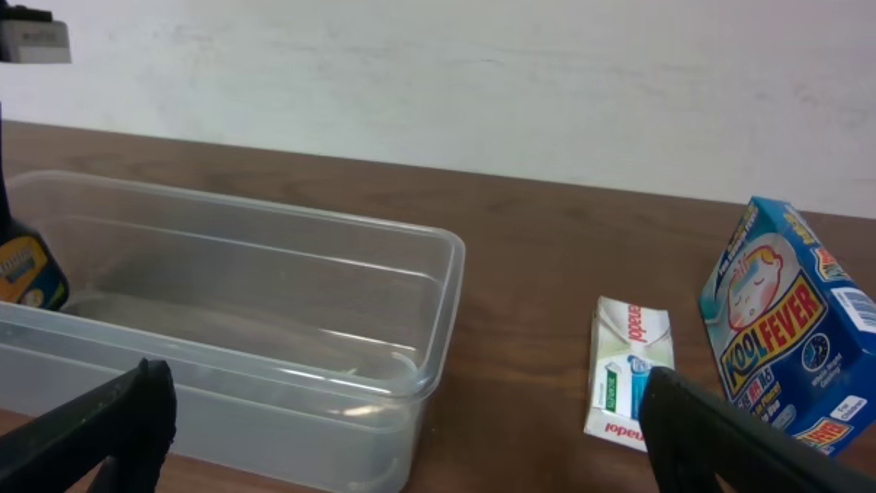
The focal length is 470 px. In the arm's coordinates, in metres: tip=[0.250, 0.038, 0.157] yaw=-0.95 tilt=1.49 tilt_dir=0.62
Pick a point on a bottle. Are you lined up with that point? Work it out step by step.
Bottle: pixel (12, 266)
Spot straight below the gripper: below the picture
Offset right in the picture ≈ -0.239 m
Offset up in the picture ≈ 0.166 m
Picture right, in the arm's axes = (cos(yaw), sin(yaw)) = (cos(-0.95), sin(-0.95)) = (0.582, -0.813)
Picture up, in the arm's axes = (-sin(yaw), cos(yaw)) = (0.813, 0.582)
Move = offset right · picture right + offset up · picture up = -0.239 · (0.582, -0.813) + 0.166 · (0.813, 0.582) = (-0.004, 0.291) m
Goal = tip + move = (0.250, 0.038) + (-0.004, 0.291) = (0.246, 0.329) m
Distance to move = √((-0.004)² + 0.291²) = 0.291 m
Lined up (within 0.02 m)? 0.291 ≥ 0.02, so no
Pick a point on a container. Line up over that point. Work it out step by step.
Container: pixel (440, 246)
Spot straight below the gripper: below the picture
Offset right in the picture ≈ 0.020 m
Offset up in the picture ≈ 0.182 m
Picture right, in the arm's axes = (cos(yaw), sin(yaw)) = (cos(-0.95), sin(-0.95)) = (0.582, -0.813)
Picture up, in the arm's axes = (-sin(yaw), cos(yaw)) = (0.813, 0.582)
Move = offset right · picture right + offset up · picture up = 0.020 · (0.582, -0.813) + 0.182 · (0.813, 0.582) = (0.160, 0.090) m
Goal = tip + move = (0.250, 0.038) + (0.160, 0.090) = (0.410, 0.128) m
Distance to move = √(0.160² + 0.090²) = 0.184 m
Already lined up (within 0.02 m)? 0.184 ≥ 0.02, so no
